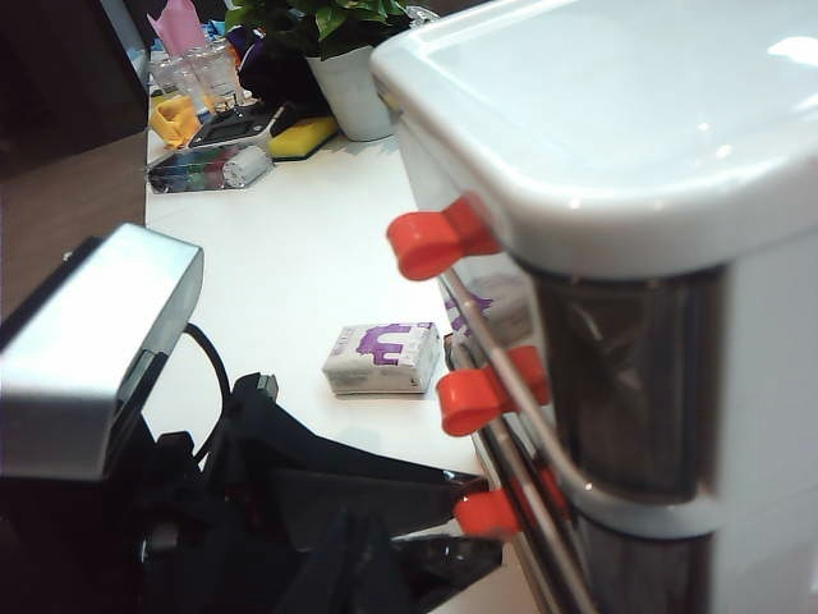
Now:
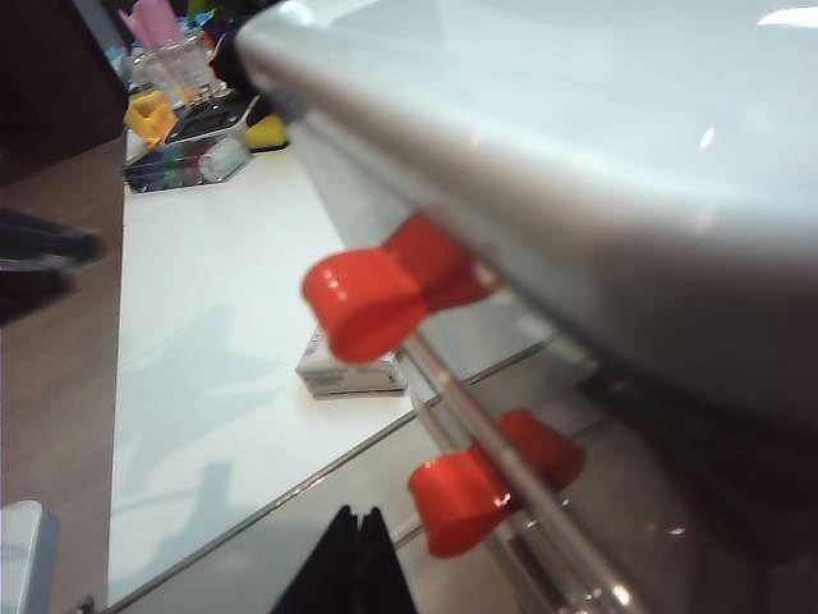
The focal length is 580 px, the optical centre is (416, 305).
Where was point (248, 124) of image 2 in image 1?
[272, 134]
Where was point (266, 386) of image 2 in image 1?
[289, 383]
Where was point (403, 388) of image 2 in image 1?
[423, 391]
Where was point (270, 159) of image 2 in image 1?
[290, 169]
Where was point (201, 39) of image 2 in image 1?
[227, 48]
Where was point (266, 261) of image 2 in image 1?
[288, 266]
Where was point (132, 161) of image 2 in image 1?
[156, 162]
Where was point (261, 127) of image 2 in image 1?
[284, 137]
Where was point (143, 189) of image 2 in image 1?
[165, 190]
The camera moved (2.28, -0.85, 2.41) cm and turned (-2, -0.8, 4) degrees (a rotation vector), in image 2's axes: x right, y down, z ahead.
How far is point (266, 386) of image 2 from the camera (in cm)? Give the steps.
Same point in image 1: (289, 383)
Lens distortion: small
With the camera's turn undone = (289, 383) rotated by (2, 0.8, -4) degrees = (303, 371)
Parallax in x = 303 - 266 = 37 px
Pixels from centre = 303 - 416 = -113 px
Depth = (focal length · move right - pixels from centre · move ahead) / parallax = (580 · 2.28 - (-113) · 2.41) / 37 = (1322.4 - (-272.33)) / 37 = 1594.73 / 37 = 43.1 cm
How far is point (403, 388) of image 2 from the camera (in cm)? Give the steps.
Same point in image 1: (423, 391)
Lens distortion: small
With the camera's turn undone = (423, 391) rotated by (2, 0.8, -4) degrees = (436, 369)
Parallax in x = 436 - 403 = 33 px
Pixels from centre = 436 - 416 = 20 px
Depth = (focal length · move right - pixels from centre · move ahead) / parallax = (580 · 2.28 - 20 · 2.41) / 33 = (1322.4 - 48.2) / 33 = 1274.2 / 33 = 38.6 cm
